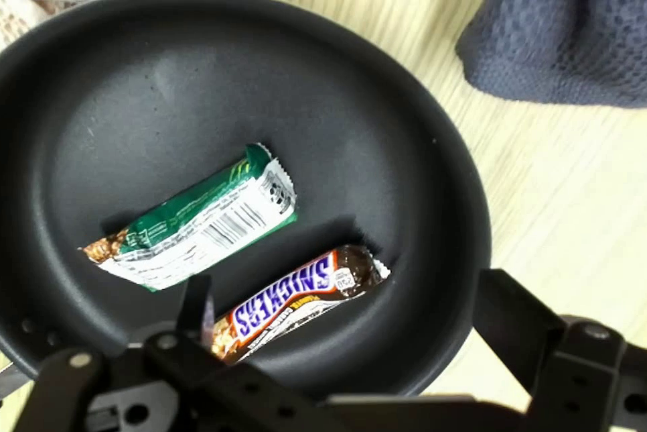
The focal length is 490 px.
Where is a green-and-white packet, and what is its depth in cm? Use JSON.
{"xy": [199, 226], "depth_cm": 26.7}
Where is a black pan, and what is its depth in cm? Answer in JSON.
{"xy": [221, 87], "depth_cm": 25.9}
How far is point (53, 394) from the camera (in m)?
0.098
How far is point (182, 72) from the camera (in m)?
0.256
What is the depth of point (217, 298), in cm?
33.4
